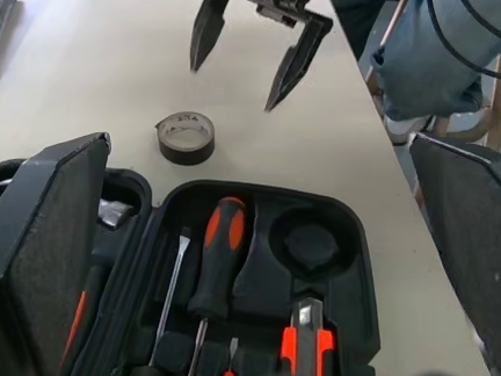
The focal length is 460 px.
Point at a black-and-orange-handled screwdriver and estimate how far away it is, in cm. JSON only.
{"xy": [225, 231], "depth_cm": 29.1}
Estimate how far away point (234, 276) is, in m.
0.28
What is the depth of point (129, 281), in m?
0.27
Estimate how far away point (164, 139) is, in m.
0.36
